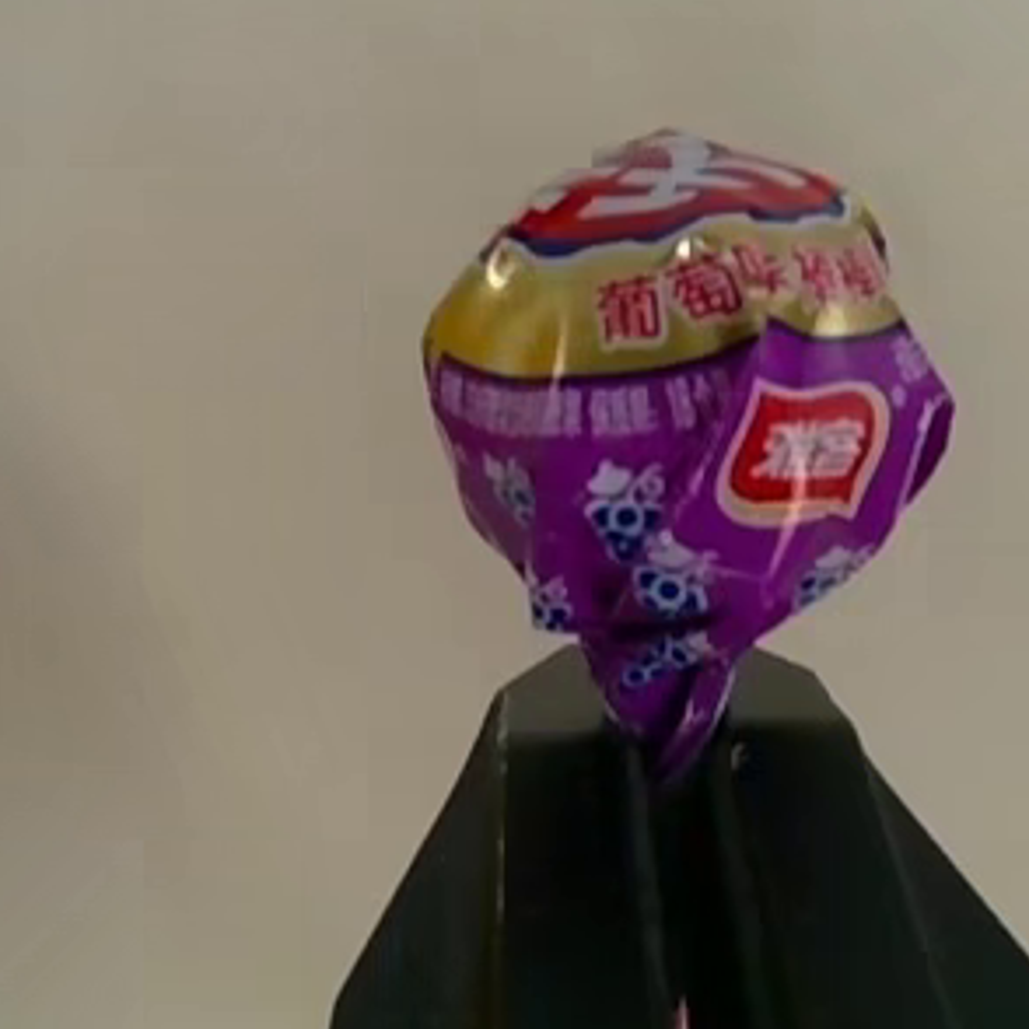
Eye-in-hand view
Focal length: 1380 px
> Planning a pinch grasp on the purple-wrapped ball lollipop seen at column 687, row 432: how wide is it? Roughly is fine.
About 3 centimeters
